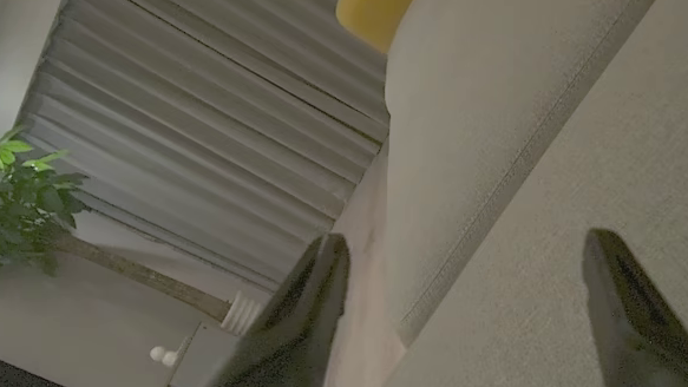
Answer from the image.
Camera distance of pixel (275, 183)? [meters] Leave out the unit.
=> 4.016
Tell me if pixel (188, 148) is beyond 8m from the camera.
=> no
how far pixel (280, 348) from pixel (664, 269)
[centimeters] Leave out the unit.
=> 19.5
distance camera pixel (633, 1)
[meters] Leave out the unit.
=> 0.516
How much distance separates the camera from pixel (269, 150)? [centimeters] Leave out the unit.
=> 394.3
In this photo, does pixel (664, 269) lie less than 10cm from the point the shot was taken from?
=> no
